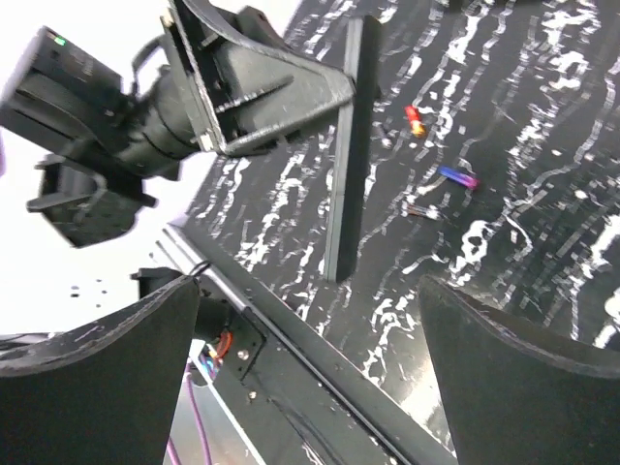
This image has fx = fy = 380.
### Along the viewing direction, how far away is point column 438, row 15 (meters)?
Depth: 0.500 m.

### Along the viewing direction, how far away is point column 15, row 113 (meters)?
Depth: 0.233 m.

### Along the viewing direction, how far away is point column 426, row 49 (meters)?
Depth: 0.495 m.

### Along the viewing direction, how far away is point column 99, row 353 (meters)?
Depth: 0.080 m.

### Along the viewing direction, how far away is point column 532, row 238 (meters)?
Depth: 0.347 m.

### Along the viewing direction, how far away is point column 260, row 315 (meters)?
Depth: 0.542 m.

